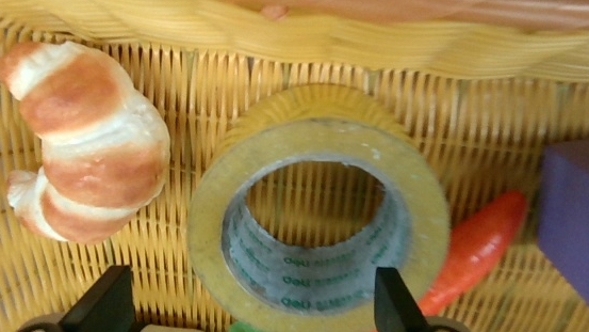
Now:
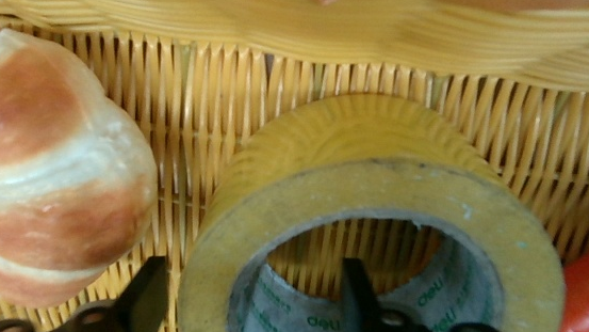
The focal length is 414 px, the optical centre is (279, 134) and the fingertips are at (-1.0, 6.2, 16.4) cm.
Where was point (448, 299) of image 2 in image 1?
[385, 234]
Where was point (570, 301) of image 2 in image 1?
[474, 234]
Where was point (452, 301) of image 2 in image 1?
[387, 235]
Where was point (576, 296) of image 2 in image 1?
[478, 229]
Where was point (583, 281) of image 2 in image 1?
[483, 218]
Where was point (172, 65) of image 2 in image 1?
[180, 67]
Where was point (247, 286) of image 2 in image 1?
[234, 215]
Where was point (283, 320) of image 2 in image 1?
[265, 257]
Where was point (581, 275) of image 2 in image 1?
[484, 216]
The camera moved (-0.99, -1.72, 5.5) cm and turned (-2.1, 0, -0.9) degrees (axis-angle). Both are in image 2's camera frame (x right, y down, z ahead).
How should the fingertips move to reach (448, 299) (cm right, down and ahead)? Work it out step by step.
In image 1: (385, 234)
Lens distortion: small
With the camera's turn undone = (385, 234) rotated by (2.1, 0, 0.9) degrees = (383, 220)
Shift in y = 220 − 299 = -79 px
Pixels from centre = 220 − 134 = 86 px
Depth = (focal length × move down − pixels from centre × move ahead) / shift = (414 × (-1.72) − 86 × 5.5) / (-79) = (-712.08 − 473) / (-79) = -1185.08 / (-79) = 15.0 cm
Right of the camera = (x − centre x) × depth / focal length = (448 − 279) × 15.0 / 414 = 6.1 cm
Down from the camera = (y − centre y) × depth / focal length = (299 − 134) × 15.0 / 414 = 6.0 cm
From the fingertips = (right, down, depth) − fingertips = (6.1, 6.0, 15.0) − (-1.0, 6.2, 16.4) = (7.1, -0.2, -1.4) cm
Between the fingers? no
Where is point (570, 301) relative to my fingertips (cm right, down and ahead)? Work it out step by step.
In image 1: (474, 234)
Lens distortion: small
With the camera's turn undone = (474, 234) rotated by (2.1, 0, 0.9) degrees = (471, 221)
Shift in x = 471 − 570 = -99 px
Pixels from centre = 471 − 279 = 192 px
Depth = (focal length × move right − pixels from centre × move ahead) / shift = (414 × (-0.99) − 192 × 5.5) / (-99) = (-409.86 − 1056) / (-99) = -1465.86 / (-99) = 14.8 cm
Right of the camera = (x − centre x) × depth / focal length = (570 − 279) × 14.8 / 414 = 10.4 cm
Down from the camera = (y − centre y) × depth / focal length = (301 − 134) × 14.8 / 414 = 6.0 cm
From the fingertips = (right, down, depth) − fingertips = (10.4, 6.0, 14.8) − (-1.0, 6.2, 16.4) = (11.4, -0.2, -1.6) cm
Between the fingers? no
